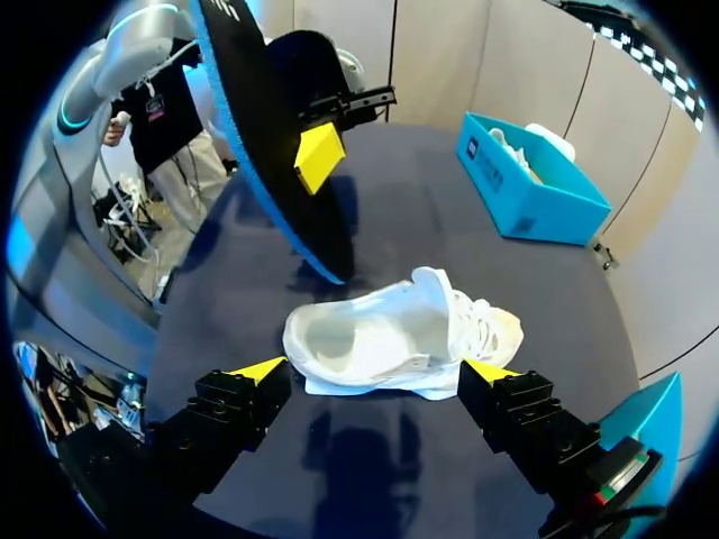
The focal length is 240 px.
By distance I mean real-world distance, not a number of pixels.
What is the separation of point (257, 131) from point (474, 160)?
57.9cm

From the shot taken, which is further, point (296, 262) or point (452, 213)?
point (452, 213)

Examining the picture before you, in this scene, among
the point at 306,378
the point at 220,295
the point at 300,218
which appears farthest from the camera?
the point at 220,295

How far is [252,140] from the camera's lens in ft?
0.219

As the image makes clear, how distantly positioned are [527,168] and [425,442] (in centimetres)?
56.5

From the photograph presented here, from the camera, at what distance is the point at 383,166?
0.544 metres

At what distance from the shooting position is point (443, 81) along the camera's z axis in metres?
1.144

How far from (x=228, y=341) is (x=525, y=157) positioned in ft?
3.051

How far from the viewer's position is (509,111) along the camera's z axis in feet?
4.086

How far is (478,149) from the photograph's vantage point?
0.483m

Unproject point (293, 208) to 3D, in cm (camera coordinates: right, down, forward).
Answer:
(-3.5, -2.9, 9.4)

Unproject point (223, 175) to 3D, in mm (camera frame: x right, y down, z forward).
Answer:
(-756, -499, 917)

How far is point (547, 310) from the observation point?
0.336 metres

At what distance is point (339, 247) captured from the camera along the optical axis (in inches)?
5.79

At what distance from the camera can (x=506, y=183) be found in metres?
0.393

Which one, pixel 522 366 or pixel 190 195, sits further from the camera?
pixel 190 195

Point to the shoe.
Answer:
[399,338]

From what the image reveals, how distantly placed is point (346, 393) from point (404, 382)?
0.085 metres
